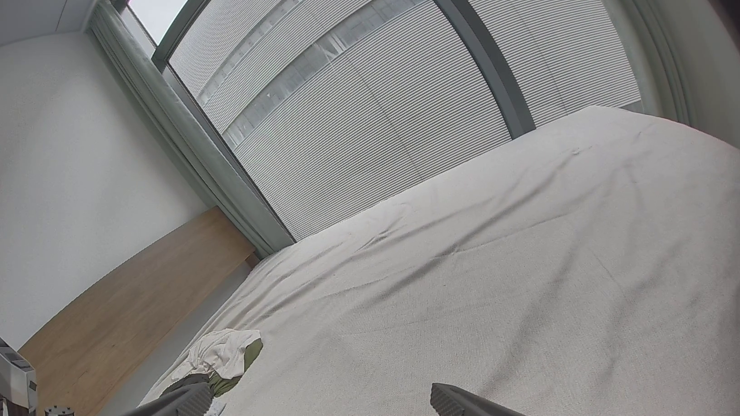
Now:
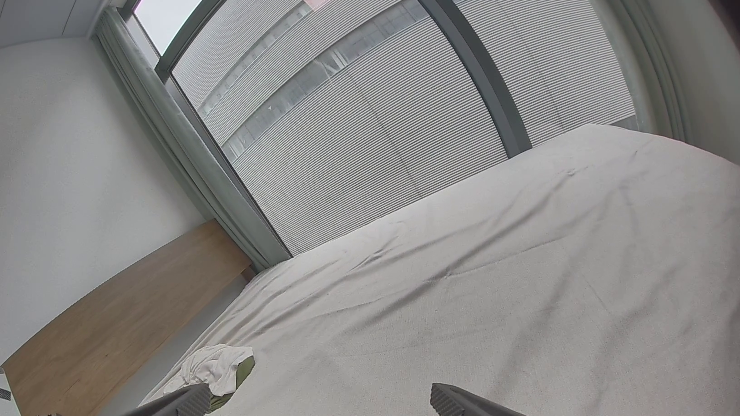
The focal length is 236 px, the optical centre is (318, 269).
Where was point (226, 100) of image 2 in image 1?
[224, 88]
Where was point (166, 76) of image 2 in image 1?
[163, 65]
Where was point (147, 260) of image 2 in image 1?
[151, 249]
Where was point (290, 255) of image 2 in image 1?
[294, 240]
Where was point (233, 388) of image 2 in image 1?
[241, 371]
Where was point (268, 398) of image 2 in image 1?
[277, 378]
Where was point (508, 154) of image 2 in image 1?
[512, 135]
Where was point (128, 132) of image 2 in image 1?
[127, 123]
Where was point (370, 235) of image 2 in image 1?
[374, 217]
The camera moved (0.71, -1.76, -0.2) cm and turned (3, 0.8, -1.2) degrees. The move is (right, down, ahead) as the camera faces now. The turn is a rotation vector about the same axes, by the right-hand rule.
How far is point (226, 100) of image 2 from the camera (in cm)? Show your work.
Match in image 1: (224, 88)
Lens distortion: too large to triangulate
Estimated depth ≈ 117.3 cm
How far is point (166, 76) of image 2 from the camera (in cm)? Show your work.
Match in image 1: (163, 65)
Lens distortion: too large to triangulate
Estimated depth ≈ 112.3 cm
